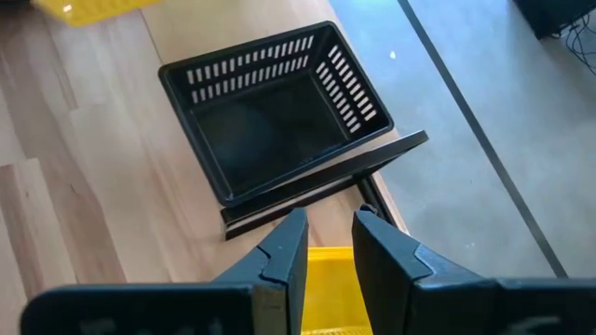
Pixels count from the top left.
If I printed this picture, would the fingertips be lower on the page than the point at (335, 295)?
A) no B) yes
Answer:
A
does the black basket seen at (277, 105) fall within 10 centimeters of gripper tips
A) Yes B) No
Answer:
B
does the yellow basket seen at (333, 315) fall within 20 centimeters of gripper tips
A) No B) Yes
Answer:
A
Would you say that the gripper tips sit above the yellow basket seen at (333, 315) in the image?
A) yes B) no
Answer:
A
